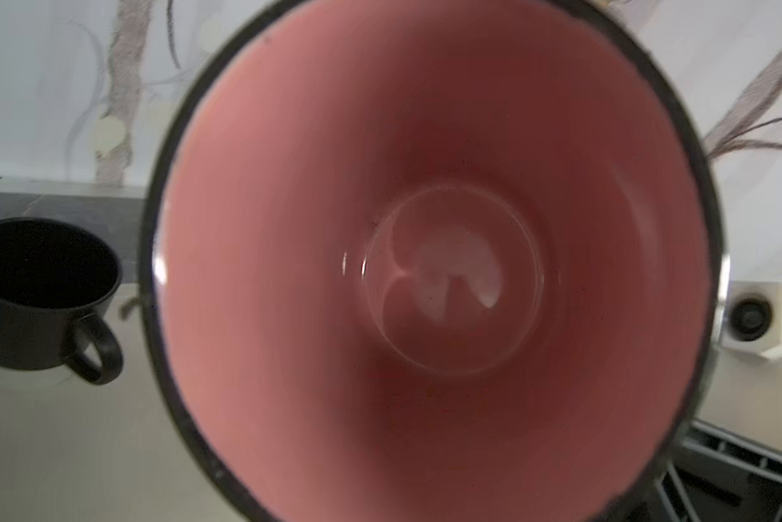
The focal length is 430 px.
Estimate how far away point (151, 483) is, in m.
0.34
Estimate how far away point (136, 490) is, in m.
0.33
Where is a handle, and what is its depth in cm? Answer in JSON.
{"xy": [89, 332], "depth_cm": 30.5}
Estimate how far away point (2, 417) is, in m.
0.32
